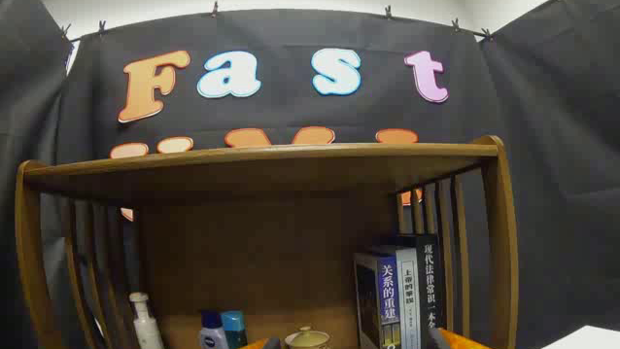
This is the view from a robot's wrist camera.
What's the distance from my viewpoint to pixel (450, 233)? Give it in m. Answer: About 0.46 metres.
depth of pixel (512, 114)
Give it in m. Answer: Pixel (512, 114) sits about 1.30 metres away.
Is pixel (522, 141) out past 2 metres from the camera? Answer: no
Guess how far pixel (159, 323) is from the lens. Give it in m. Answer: Approximately 0.57 metres.
